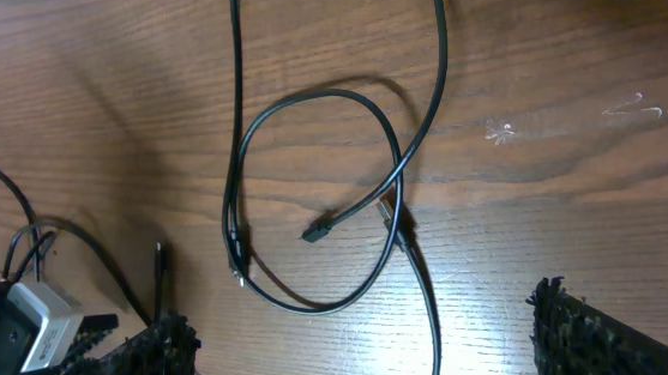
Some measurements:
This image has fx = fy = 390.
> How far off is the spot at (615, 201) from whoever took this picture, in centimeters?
That's 19.8 cm.
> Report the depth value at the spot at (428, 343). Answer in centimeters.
Maybe 25.0 cm.
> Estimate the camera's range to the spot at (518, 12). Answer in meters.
I'd estimate 0.206 m.
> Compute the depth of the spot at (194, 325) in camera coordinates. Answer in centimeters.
Depth: 33.5 cm.
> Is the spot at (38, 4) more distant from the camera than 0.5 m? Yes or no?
No
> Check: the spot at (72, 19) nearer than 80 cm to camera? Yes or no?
Yes
